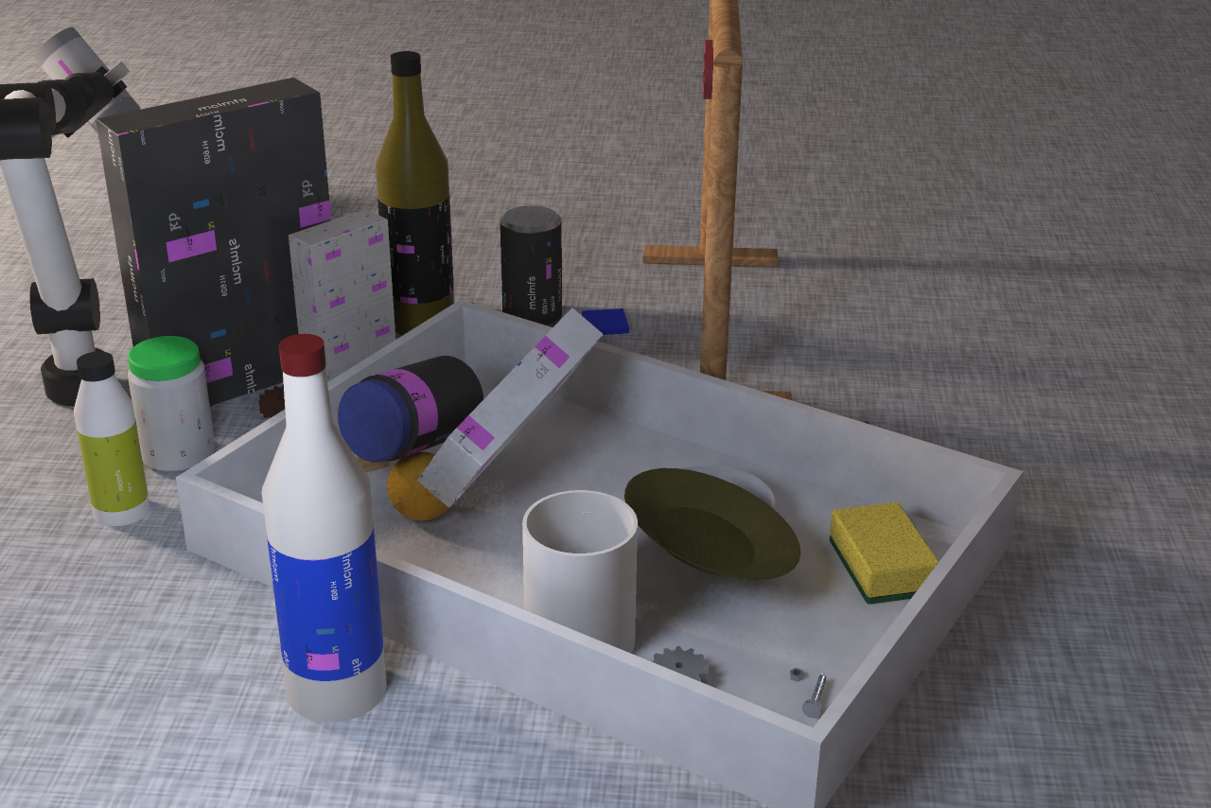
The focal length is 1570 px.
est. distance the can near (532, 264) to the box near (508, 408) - 0.4m.
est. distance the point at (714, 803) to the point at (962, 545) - 0.3m.
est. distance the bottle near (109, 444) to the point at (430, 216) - 0.4m.
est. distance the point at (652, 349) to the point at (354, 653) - 0.6m.
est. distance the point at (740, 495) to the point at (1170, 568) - 0.4m.
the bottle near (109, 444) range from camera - 1.4m.
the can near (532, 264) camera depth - 1.7m.
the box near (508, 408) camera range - 1.3m.
